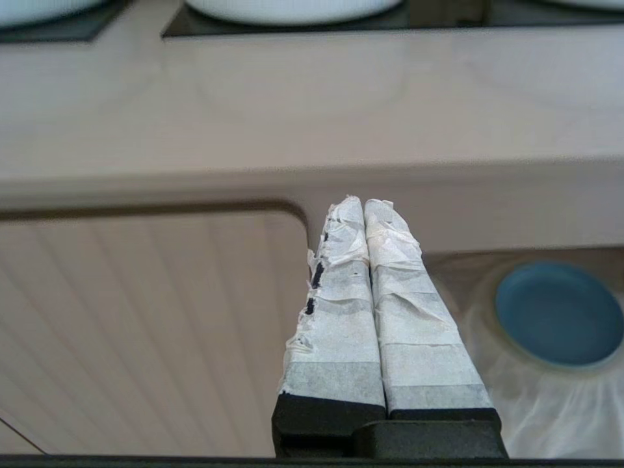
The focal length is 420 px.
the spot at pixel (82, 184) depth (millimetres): 302
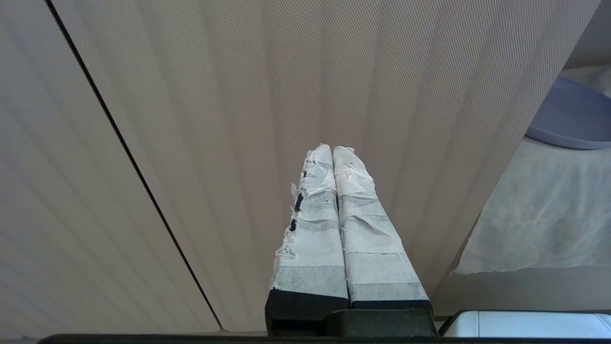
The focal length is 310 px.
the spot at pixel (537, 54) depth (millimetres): 257
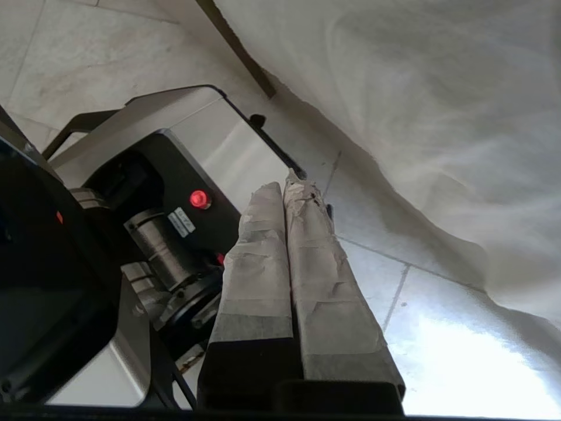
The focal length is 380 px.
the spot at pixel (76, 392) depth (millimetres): 288
